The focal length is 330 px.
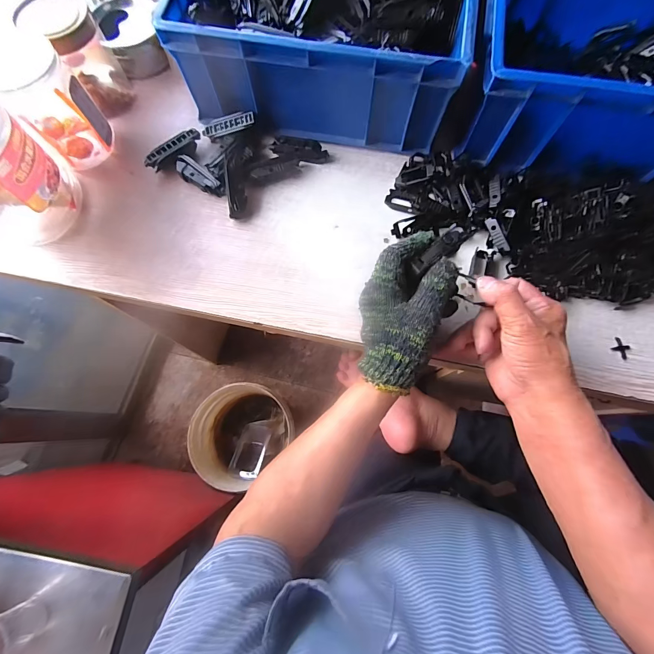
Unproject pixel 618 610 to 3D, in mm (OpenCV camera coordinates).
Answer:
(215, 209, 245)

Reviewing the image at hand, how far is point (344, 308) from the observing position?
0.40 metres

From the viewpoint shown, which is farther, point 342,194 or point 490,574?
point 342,194

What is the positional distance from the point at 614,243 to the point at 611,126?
12.5cm

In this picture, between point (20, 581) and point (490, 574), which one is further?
point (20, 581)

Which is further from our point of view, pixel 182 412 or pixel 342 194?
pixel 182 412

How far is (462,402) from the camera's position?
57.9cm

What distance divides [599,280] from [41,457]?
4.834 ft

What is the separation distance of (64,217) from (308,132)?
32.9 centimetres

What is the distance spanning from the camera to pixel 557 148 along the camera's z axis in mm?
395

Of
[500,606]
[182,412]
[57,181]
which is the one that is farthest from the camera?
[182,412]

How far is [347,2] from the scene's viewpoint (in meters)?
0.38

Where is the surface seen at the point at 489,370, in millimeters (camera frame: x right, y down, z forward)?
(162, 43, 329)

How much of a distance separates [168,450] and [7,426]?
1.576 ft

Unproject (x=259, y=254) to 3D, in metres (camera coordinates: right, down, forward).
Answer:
(-0.084, -0.090, 0.409)

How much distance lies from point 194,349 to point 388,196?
92.5 centimetres

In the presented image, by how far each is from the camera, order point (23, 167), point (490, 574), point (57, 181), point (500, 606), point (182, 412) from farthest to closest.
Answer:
point (182, 412)
point (57, 181)
point (23, 167)
point (490, 574)
point (500, 606)

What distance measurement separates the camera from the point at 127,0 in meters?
0.46

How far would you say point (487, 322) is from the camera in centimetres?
31.9

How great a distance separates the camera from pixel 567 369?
10.74 inches

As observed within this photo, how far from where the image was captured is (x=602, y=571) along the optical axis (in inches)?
9.93

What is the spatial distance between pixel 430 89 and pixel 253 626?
0.52 meters

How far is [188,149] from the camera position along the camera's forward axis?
1.453 feet
